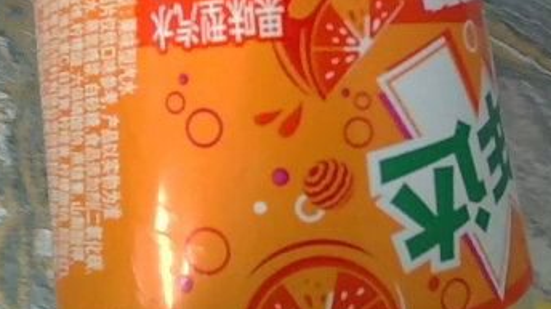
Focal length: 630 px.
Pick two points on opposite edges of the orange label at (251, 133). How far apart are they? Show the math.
True size ≈ 4.9 cm
Edge pixels: (47, 156), (499, 106)
Apparent size = sqrt((499 - 47)^2 + (156 - 106)^2) = 455 px
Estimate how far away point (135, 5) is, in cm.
6.2
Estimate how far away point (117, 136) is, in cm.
6.1
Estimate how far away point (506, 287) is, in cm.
6.5
